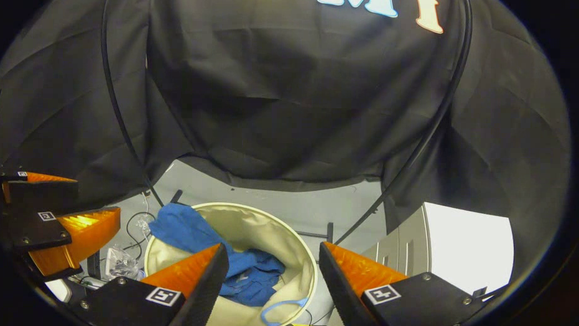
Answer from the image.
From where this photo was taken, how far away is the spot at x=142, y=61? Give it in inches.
25.1 inches
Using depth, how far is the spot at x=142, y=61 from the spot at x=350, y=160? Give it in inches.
48.5 inches
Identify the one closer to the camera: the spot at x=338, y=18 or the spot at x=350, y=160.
the spot at x=338, y=18
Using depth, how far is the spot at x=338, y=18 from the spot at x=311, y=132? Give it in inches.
23.2 inches
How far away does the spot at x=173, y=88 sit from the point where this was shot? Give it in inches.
30.4 inches
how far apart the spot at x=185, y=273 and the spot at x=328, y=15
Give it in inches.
34.4 inches
